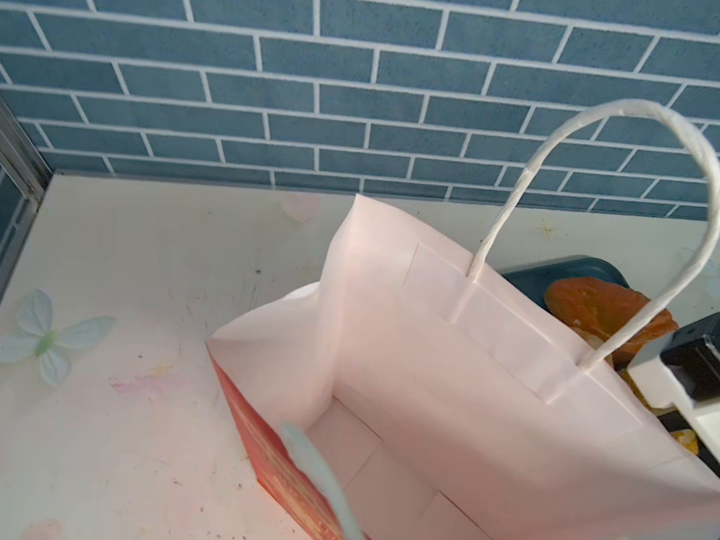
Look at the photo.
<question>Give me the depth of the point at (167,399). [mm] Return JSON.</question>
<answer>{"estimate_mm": 431}</answer>
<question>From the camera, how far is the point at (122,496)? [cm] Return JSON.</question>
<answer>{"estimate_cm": 37.8}</answer>
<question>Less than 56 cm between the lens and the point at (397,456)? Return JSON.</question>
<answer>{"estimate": true}</answer>
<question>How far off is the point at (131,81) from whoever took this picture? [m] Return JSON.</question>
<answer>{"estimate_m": 0.517}</answer>
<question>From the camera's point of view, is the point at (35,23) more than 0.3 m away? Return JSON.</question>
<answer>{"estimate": true}</answer>
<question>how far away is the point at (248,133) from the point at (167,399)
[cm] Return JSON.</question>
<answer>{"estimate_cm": 31.1}</answer>
